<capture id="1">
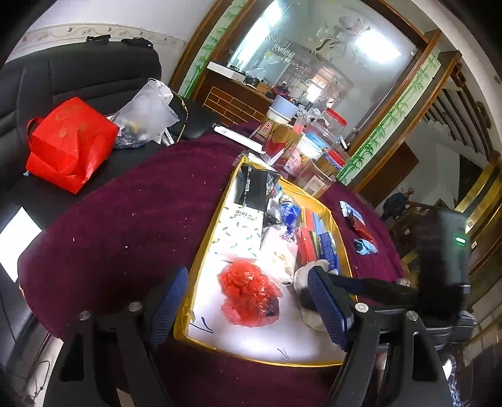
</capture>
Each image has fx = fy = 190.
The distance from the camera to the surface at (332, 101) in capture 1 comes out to 114.8 cm.
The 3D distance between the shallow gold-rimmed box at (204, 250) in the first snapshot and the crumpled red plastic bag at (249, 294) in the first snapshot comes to 6.1 cm.
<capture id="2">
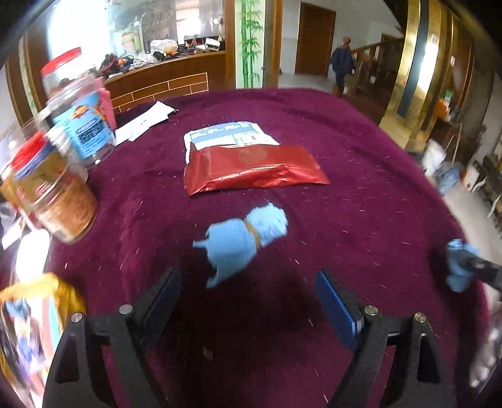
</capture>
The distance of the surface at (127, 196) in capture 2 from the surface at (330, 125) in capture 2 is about 37.5 cm.
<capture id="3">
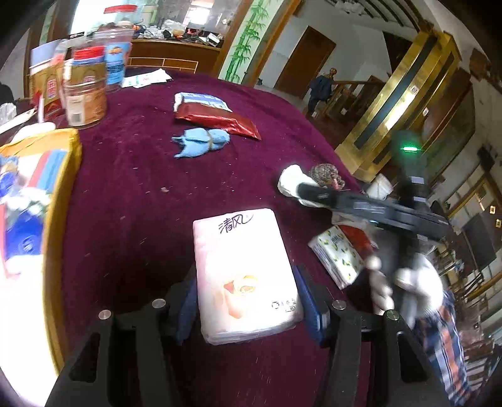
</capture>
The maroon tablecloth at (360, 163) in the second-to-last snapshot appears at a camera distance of 26.0 cm.
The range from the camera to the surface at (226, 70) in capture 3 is 103.3 cm.
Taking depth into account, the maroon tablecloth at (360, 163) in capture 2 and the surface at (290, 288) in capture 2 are 23.0 cm apart.
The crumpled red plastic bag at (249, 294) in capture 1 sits 17.5 cm from the camera.
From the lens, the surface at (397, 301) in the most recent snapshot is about 15.0 cm away.
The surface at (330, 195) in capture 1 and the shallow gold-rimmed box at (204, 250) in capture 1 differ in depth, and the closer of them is the shallow gold-rimmed box at (204, 250) in capture 1.
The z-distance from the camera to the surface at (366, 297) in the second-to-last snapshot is 14.3 cm.
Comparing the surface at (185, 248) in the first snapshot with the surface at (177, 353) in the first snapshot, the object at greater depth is the surface at (185, 248) in the first snapshot.
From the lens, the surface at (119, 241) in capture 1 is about 16.1 cm away.
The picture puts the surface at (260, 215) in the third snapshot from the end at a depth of 24.6 cm.
